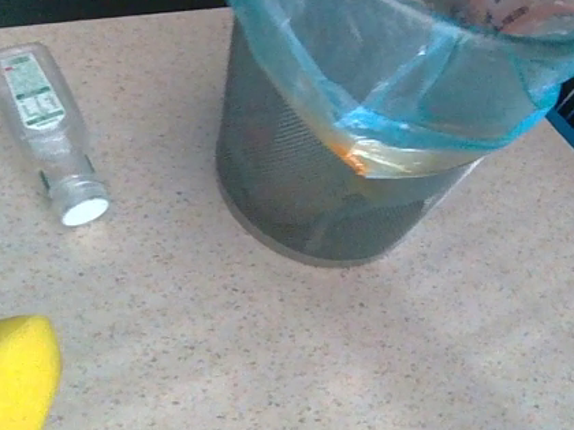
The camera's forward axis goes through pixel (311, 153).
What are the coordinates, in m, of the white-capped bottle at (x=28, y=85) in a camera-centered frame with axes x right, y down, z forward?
(-0.236, -0.057, 0.441)
